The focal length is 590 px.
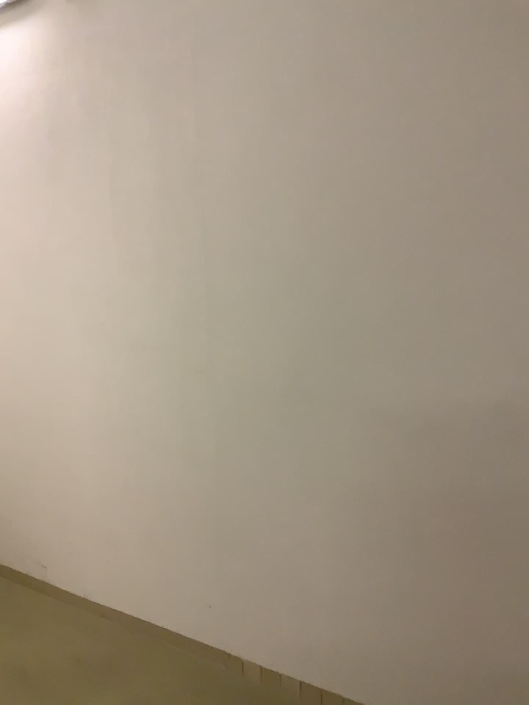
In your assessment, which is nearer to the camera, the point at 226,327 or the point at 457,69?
the point at 457,69

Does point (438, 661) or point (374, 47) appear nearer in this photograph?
point (374, 47)

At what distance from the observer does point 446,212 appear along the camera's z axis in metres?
1.44

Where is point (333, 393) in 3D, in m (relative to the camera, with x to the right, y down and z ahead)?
(0.20, 0.14, 1.69)

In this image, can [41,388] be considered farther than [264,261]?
Yes

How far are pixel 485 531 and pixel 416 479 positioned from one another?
0.21m

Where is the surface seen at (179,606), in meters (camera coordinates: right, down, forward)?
(-0.31, 0.96, 2.16)

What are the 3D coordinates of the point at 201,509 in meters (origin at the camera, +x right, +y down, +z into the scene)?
(-0.21, 0.57, 2.02)

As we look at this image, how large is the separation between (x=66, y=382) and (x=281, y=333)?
0.99 meters

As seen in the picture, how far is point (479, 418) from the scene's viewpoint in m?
1.48

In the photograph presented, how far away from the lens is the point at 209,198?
1792 millimetres

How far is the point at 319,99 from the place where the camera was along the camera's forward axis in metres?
1.56

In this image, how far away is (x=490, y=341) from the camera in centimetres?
143

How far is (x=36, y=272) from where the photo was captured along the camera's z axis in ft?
7.41

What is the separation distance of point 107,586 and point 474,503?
1.54 m

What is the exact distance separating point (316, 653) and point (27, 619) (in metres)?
1.25

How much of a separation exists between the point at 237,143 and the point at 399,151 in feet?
1.61

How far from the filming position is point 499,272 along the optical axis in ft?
4.56

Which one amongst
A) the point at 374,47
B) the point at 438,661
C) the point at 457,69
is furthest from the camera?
the point at 438,661

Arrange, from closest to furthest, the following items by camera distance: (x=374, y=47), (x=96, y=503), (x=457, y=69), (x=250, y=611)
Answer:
(x=457, y=69) → (x=374, y=47) → (x=250, y=611) → (x=96, y=503)

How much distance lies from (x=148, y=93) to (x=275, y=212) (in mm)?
587

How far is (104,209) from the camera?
2014 millimetres

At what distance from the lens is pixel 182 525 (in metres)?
2.08
